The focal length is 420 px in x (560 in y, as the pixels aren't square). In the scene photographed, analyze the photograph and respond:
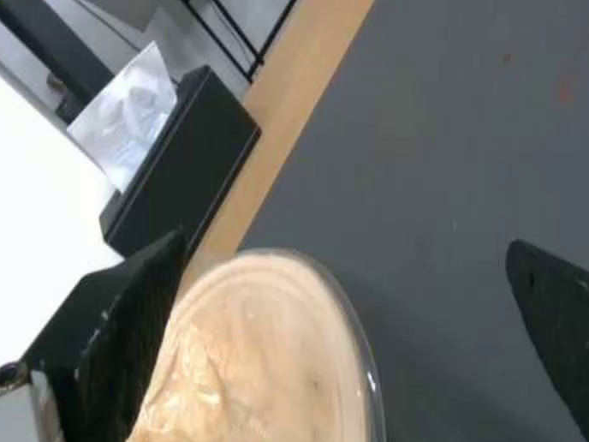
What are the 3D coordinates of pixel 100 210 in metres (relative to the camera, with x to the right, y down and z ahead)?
(-0.288, -0.012, 0.634)

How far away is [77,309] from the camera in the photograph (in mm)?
89

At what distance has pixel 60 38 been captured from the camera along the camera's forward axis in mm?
707

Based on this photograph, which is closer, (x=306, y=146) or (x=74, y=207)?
(x=306, y=146)

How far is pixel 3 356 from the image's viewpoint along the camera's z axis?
23.51 inches

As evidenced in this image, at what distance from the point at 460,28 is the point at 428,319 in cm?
19.7

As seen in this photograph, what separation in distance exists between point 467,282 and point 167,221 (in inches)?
14.93

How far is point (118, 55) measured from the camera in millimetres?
2479

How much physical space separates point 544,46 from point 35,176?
0.616 metres

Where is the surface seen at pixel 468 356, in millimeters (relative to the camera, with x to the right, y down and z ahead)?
(85, 49, 195)

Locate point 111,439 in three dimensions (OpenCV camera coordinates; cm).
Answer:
(-3.8, 3.4, 8.6)

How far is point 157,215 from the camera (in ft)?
1.641

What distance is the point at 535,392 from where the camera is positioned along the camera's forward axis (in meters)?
0.166

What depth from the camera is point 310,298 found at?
193mm

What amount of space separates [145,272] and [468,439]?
0.490 feet

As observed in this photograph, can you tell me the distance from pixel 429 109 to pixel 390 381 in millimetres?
163

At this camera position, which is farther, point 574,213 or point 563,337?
point 574,213

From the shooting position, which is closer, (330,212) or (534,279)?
(534,279)

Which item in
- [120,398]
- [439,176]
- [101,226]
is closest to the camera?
[120,398]

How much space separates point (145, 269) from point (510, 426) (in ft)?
0.504

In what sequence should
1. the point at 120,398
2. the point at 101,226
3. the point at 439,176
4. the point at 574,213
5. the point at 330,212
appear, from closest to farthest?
1. the point at 120,398
2. the point at 574,213
3. the point at 439,176
4. the point at 330,212
5. the point at 101,226

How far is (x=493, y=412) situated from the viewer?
0.174 m

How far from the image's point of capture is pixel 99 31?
242.2 centimetres
